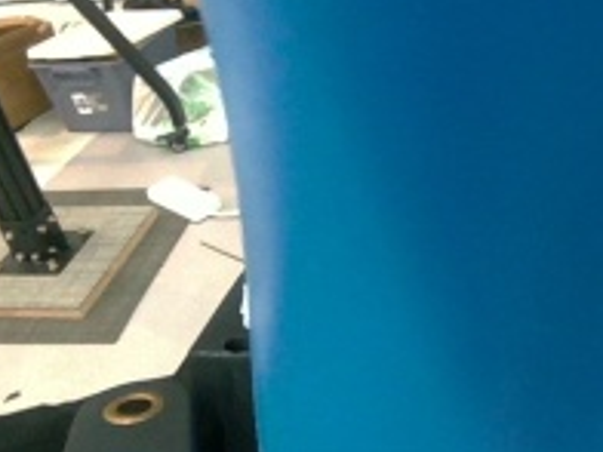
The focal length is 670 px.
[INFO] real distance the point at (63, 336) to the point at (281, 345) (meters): 1.51
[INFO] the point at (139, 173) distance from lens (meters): 2.05
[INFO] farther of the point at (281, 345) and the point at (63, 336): point at (63, 336)
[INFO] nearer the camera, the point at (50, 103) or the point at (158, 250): point at (158, 250)
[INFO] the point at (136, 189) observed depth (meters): 1.98
